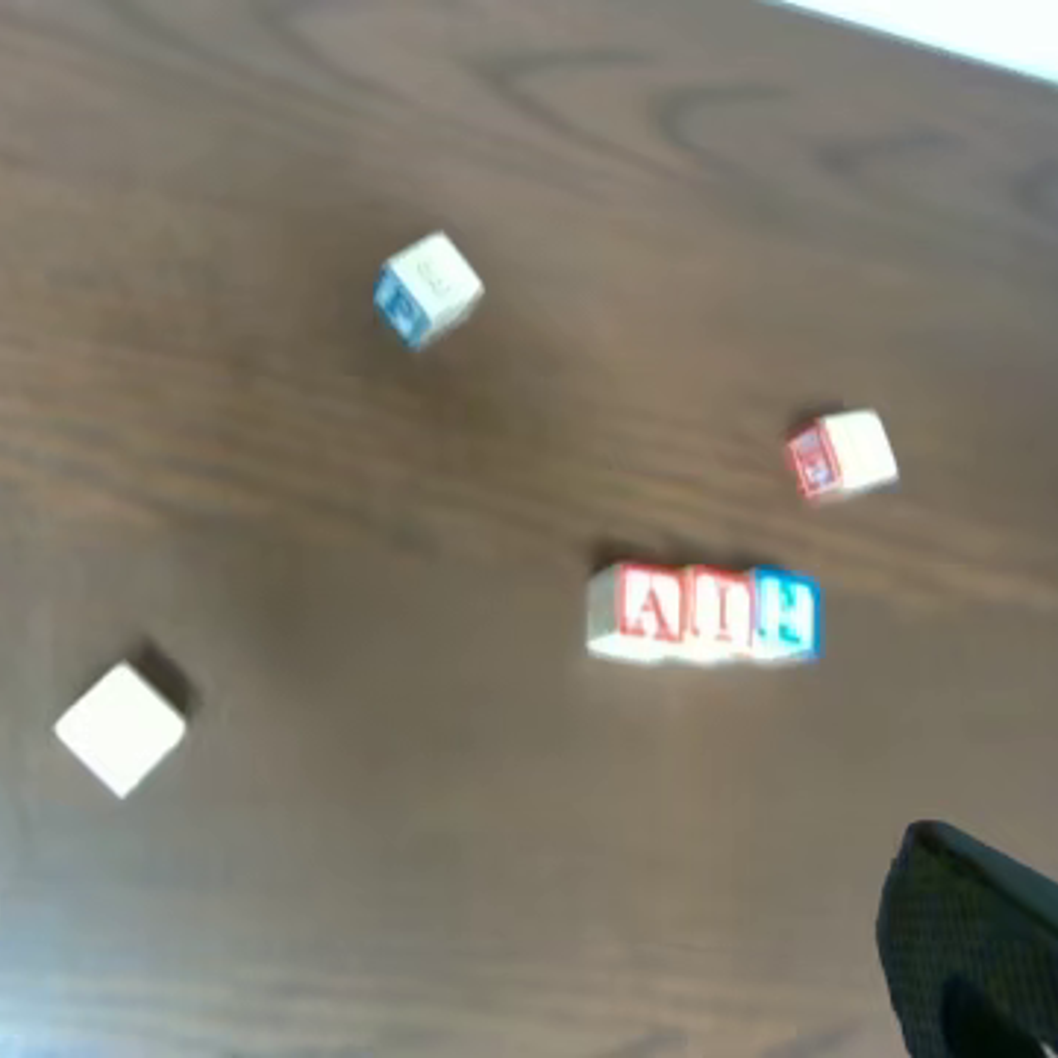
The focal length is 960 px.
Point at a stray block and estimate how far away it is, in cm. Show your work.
Location: (841, 456)
Endpoints: (827, 415), (854, 496)
Size in pixels = √((854 - 827)² + (496 - 415)²) = 85 px
Real size ≈ 3.9 cm
Distance = focal length × real size / size in pixels = 960 × 3.9 / 85 = 44.0 cm
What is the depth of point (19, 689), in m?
0.330
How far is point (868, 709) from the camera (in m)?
0.428
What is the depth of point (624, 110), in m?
0.485
